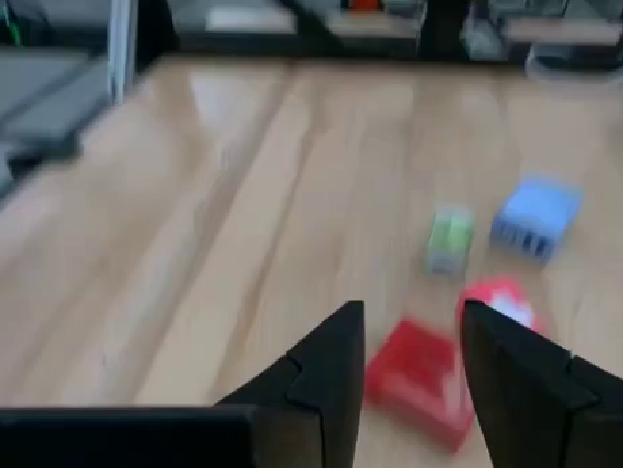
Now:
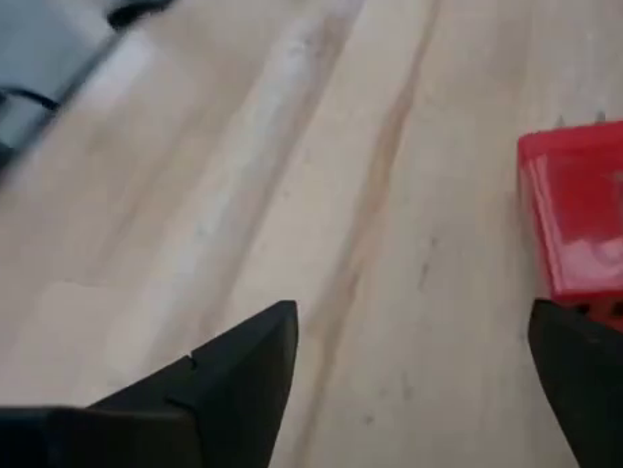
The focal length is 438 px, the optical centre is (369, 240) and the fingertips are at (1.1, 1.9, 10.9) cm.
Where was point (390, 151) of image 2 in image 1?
[253, 304]
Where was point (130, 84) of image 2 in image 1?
[27, 235]
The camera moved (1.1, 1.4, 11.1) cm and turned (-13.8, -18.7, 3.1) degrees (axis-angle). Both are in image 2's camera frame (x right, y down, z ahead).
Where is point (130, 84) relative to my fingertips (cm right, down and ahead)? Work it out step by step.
Match in image 1: (27, 235)
Lens distortion: small
With the camera's turn undone = (27, 235) rotated by (13.8, 18.7, -3.1) degrees = (208, 149)
Parallax in x = 208 - 130 = 78 px
Pixels from centre = 208 - 369 = -161 px
Depth = (focal length * move right - pixels from centre * move ahead) / parallax = (438 * 1.1 - (-161) * 11.1) / 78 = (481.8 - (-1787.1)) / 78 = 2268.9 / 78 = 29.1 cm
Right of the camera ≈ -16.1 cm
Down from the camera ≈ -10.4 cm
Offset = (right, down, depth) - fingertips = (-16.1, -10.4, 29.1) - (1.1, 1.9, 10.9) = (-17.2, -12.3, 18.2) cm
Between the fingers? no
